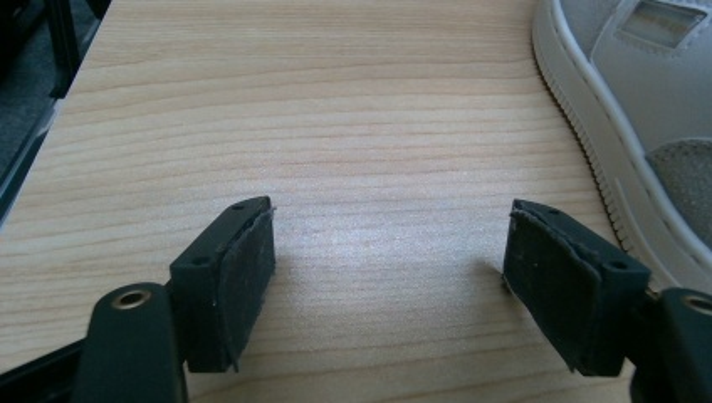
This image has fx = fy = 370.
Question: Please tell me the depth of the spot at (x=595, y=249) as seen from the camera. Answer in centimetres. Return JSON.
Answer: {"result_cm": 6.7}

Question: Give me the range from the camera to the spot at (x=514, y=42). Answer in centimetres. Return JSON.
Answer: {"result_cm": 16.0}

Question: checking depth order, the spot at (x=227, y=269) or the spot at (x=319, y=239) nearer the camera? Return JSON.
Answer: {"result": "spot at (x=227, y=269)"}

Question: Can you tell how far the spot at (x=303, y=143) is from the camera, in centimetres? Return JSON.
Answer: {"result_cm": 12.9}

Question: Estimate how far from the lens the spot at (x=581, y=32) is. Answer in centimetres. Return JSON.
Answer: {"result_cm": 12.8}

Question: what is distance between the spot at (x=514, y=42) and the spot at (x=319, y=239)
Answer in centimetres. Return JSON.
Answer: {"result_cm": 12.5}

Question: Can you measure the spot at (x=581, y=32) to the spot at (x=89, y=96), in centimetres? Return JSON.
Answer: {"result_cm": 18.3}

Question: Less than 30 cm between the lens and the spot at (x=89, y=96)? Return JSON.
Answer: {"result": true}

